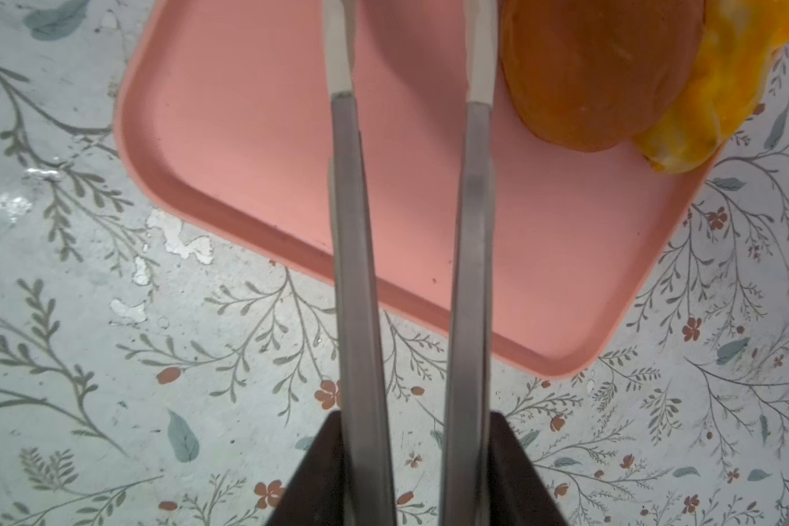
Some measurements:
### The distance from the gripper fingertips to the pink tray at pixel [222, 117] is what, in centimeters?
about 13.7 cm

